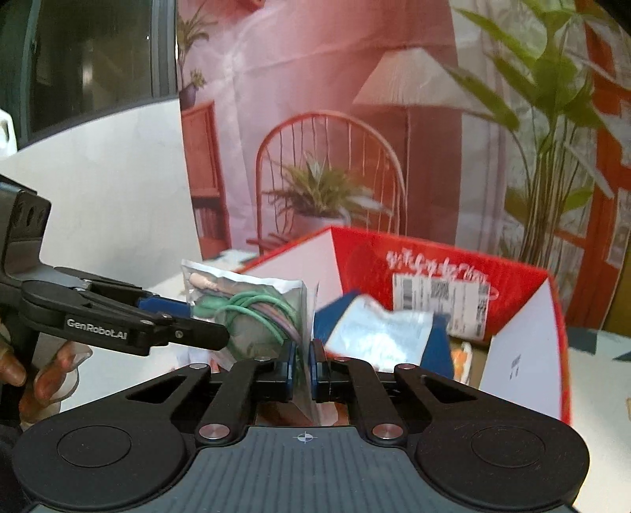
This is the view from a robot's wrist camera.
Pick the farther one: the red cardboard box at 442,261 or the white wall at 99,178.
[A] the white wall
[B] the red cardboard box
A

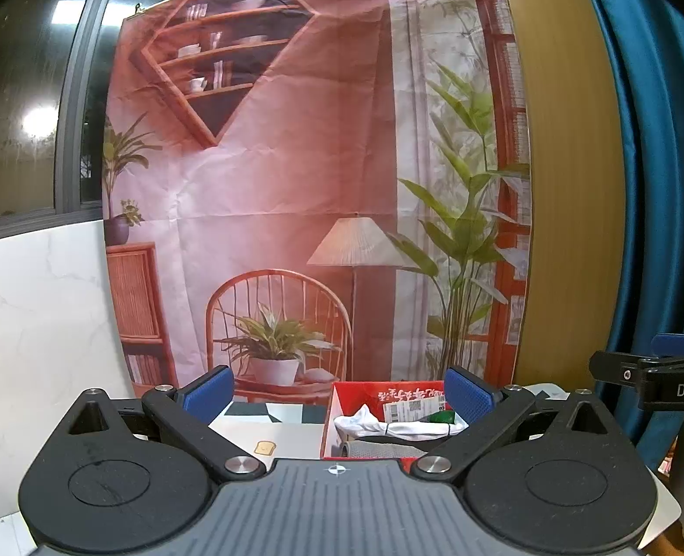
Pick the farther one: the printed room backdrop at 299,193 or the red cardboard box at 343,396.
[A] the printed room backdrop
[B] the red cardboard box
A

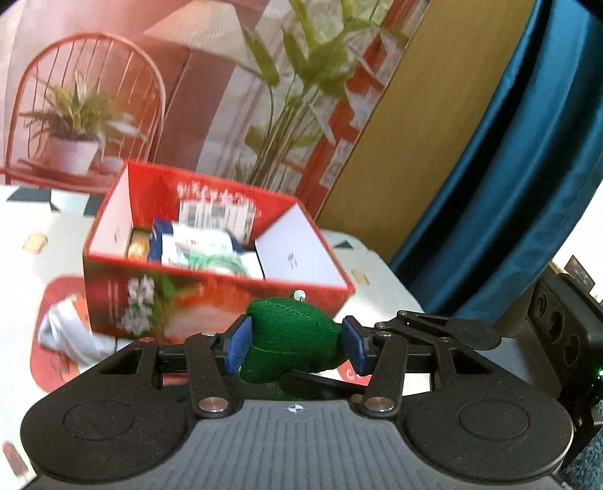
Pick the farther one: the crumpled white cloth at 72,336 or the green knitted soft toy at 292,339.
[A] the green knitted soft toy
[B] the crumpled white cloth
B

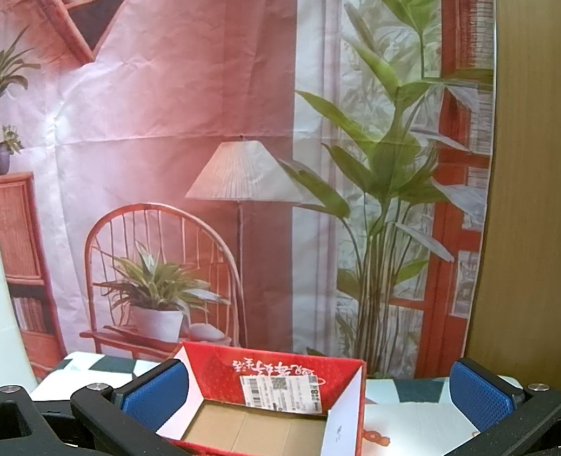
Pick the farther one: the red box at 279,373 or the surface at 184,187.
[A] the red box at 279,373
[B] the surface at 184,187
B

